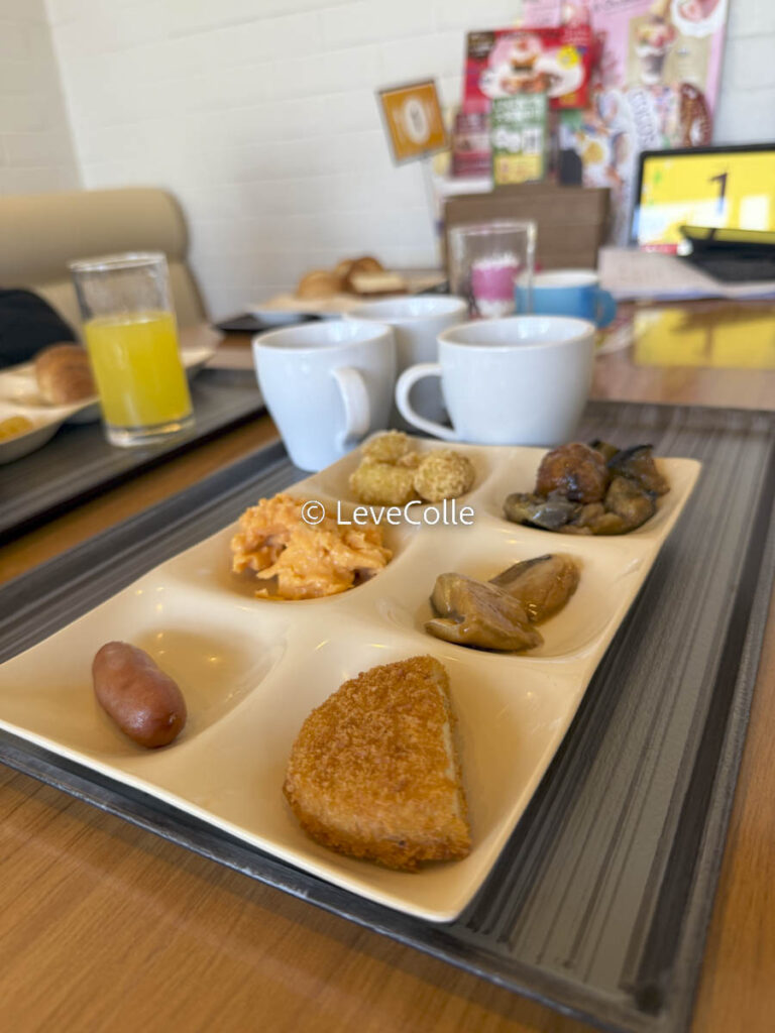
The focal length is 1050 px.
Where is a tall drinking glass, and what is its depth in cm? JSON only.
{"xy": [132, 347], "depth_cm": 63.1}
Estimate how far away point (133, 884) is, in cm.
32.7
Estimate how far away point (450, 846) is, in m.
0.307
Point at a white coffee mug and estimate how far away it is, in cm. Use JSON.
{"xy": [508, 380], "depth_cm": 52.0}
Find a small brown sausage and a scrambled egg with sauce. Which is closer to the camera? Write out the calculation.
Small brown sausage: at (137, 694), depth ≈ 35.9 cm
Scrambled egg with sauce: at (304, 552), depth ≈ 43.6 cm
Depths: 35.9 < 43.6
Closer: small brown sausage
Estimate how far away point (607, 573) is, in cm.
42.3
